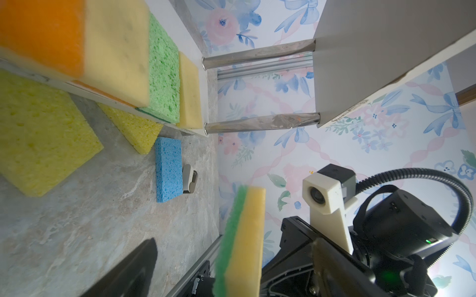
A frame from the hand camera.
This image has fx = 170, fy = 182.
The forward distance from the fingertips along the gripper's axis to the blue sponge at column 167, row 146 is 25.1 centimetres.
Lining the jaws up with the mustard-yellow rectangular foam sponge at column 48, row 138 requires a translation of 17.5 centimetres to the left and 2.8 centimetres up.
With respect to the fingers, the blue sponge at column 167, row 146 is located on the left.
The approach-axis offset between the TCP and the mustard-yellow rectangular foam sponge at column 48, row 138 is 8.3 centimetres.
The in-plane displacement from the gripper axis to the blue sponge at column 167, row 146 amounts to 13.9 centimetres to the left and 6.1 centimetres down.
